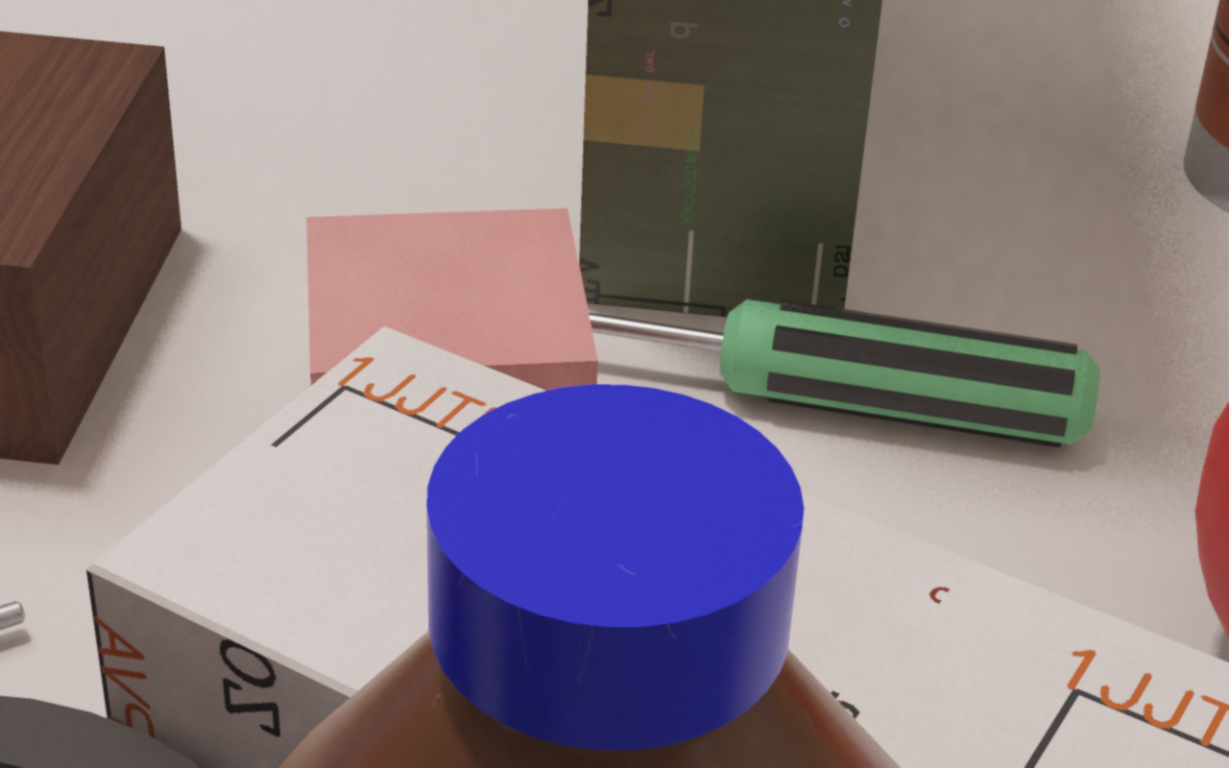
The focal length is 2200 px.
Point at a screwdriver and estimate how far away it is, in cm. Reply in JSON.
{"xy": [895, 369], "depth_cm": 42.1}
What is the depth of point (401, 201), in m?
0.491
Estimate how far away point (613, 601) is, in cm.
16.5
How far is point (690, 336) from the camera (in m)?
0.434
